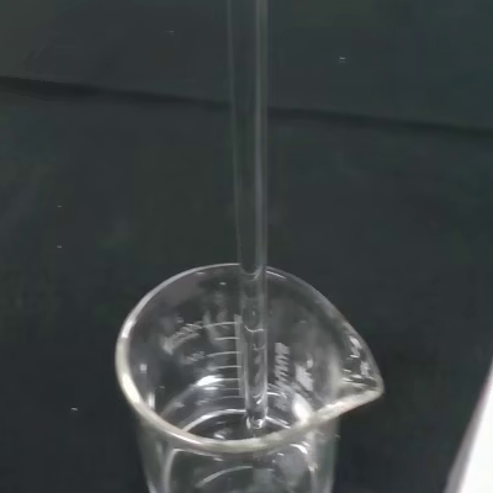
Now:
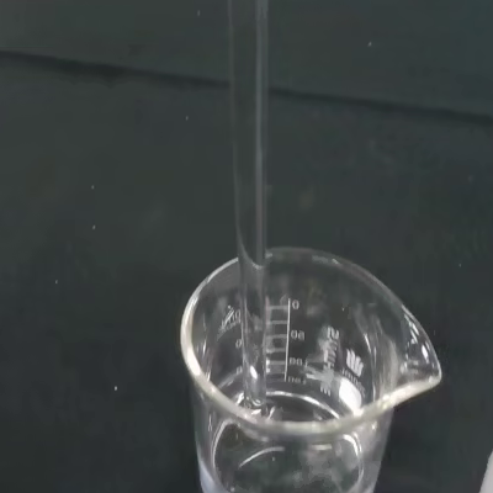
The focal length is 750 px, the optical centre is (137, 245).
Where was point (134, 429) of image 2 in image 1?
[93, 450]
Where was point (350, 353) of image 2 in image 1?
[299, 368]
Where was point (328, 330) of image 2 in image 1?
[277, 346]
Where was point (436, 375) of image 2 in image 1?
[377, 388]
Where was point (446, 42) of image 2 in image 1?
[414, 55]
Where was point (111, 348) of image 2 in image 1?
[72, 368]
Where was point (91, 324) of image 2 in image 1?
[53, 345]
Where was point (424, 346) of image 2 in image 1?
[366, 360]
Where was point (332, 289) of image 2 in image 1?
[275, 303]
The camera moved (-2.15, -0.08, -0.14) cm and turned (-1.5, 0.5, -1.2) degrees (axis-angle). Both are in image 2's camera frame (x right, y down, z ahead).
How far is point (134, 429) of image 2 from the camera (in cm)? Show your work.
Same point in image 1: (93, 450)
Lens distortion: small
Corrected for the turn = (93, 450) rotated by (1.5, -0.5, 1.2) degrees = (83, 428)
Shift in x = 83 - 134 = -51 px
Pixels from centre = 83 - 137 = -54 px
Depth = (focal length * move right - pixels from centre * move ahead) / shift = (750 * (-2.15) - (-54) * (-0.14)) / (-51) = (-1612.5 - 7.56) / (-51) = -1620.06 / (-51) = 31.8 cm
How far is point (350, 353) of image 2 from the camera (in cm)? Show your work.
Same point in image 1: (299, 368)
Lens distortion: small
Corrected for the turn = (299, 368) rotated by (1.5, -0.5, 1.2) degrees = (289, 351)
Shift in x = 289 - 350 = -61 px
Pixels from centre = 289 - 137 = 152 px
Depth = (focal length * move right - pixels from centre * move ahead) / shift = (750 * (-2.15) - 152 * (-0.14)) / (-61) = (-1612.5 - (-21.28)) / (-61) = -1591.22 / (-61) = 26.1 cm
